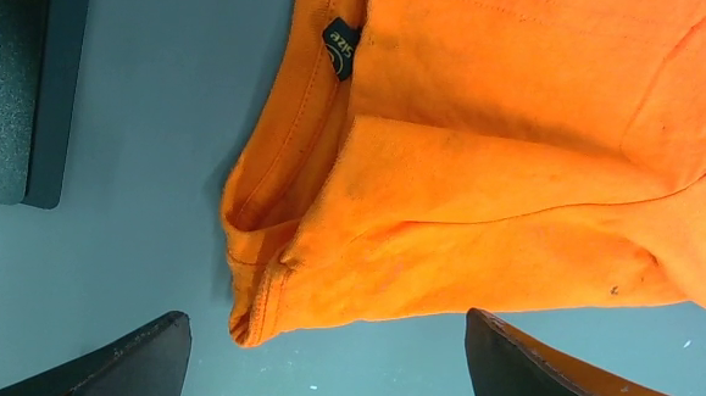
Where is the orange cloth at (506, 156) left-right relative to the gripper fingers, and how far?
Should be 70 mm right.
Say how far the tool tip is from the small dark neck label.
Estimated at 96 mm.
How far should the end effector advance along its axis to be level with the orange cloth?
Estimated 69 mm.
